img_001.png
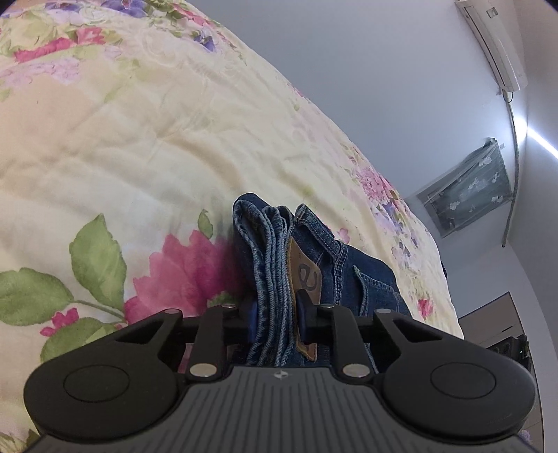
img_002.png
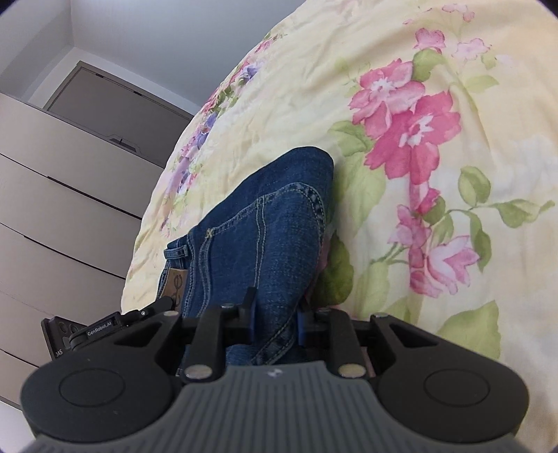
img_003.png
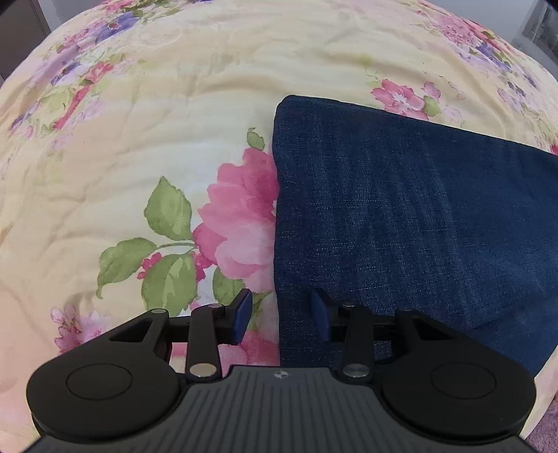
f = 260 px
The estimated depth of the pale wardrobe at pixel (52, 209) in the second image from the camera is 1.234 metres.
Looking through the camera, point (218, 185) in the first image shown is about 0.226 metres away.
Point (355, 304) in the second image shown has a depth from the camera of 0.130 metres.
